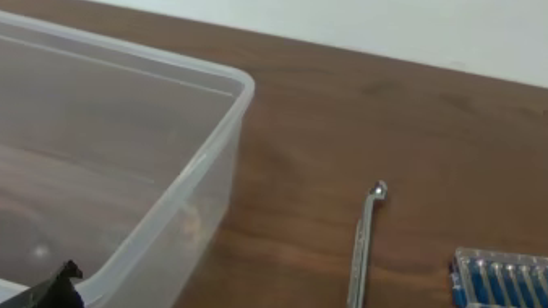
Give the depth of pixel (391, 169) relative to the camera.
16.7 inches
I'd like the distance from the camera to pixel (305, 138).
17.8 inches
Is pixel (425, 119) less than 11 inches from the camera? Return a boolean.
false
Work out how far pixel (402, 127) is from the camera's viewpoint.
19.0 inches
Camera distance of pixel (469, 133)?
19.0 inches
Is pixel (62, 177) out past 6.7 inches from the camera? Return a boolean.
true
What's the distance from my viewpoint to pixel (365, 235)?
14.0 inches
